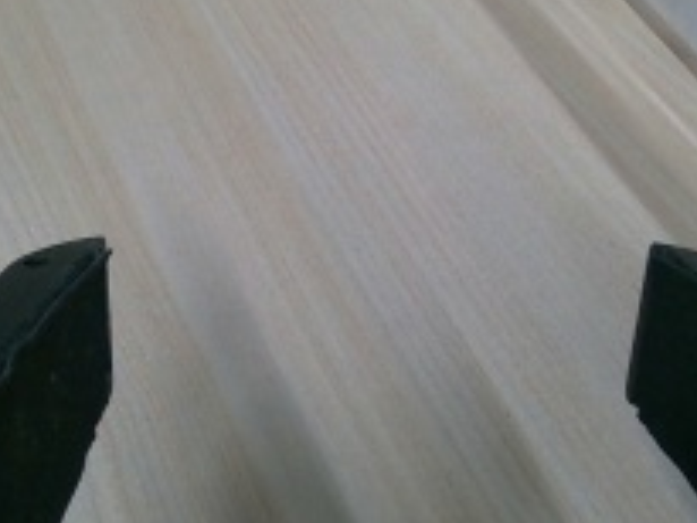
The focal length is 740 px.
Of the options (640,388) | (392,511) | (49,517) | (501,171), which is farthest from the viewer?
(501,171)

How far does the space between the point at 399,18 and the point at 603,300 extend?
78 mm

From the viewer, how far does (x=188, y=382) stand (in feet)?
0.443

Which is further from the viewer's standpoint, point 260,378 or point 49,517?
point 260,378

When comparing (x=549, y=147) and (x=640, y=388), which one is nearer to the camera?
(x=640, y=388)

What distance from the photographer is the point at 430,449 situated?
131 mm

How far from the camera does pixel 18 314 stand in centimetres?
7.3

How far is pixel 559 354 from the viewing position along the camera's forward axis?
13.9cm

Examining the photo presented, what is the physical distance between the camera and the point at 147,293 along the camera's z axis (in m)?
0.142

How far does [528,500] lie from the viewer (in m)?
0.128

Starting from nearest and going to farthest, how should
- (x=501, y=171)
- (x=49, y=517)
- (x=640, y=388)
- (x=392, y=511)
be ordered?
(x=49, y=517), (x=640, y=388), (x=392, y=511), (x=501, y=171)

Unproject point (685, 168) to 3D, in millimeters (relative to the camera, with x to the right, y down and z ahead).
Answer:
(69, -19, 156)

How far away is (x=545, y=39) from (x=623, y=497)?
0.325ft

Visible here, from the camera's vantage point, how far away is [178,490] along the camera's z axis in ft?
0.417

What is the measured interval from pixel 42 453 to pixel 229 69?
111mm

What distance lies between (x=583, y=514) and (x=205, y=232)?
85 millimetres

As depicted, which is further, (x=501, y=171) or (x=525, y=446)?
(x=501, y=171)

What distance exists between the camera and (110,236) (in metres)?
0.147

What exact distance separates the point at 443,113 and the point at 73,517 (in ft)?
0.352

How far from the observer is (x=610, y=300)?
14.3 centimetres

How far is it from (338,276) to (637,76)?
82 millimetres

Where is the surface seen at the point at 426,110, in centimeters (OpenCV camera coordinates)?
(1.7, -3.3, 16.1)

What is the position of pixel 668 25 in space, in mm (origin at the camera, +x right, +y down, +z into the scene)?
(70, -53, 166)
